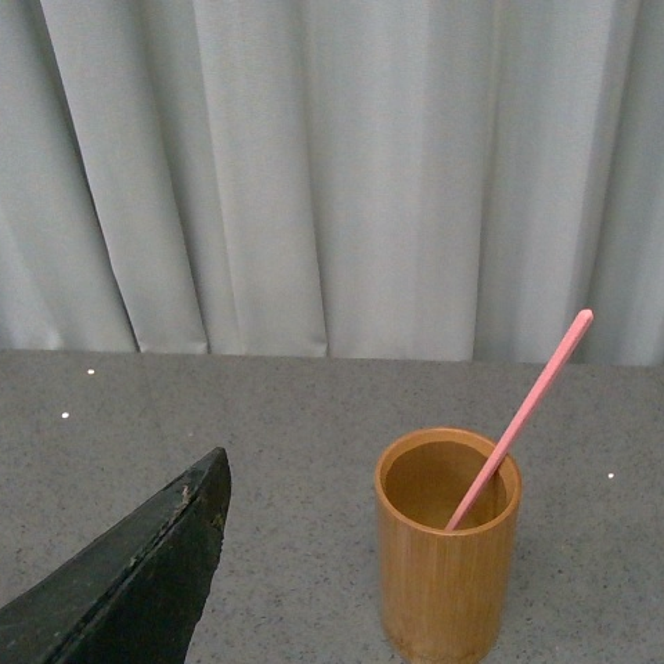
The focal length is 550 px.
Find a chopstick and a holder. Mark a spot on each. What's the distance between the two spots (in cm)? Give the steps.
Chopstick: pixel (524, 407), depth ≈ 30.5 cm
Holder: pixel (441, 596), depth ≈ 30.1 cm
Gap across the image ≈ 11.3 cm
Depth gap = 30.5 - 30.1 = 0.4 cm
Total distance = √(gap across the image² + depth gap²) = √(11.3² + 0.4²) = 11.3 cm
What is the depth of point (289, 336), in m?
0.632
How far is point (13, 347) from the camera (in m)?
0.674
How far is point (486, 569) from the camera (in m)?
0.298
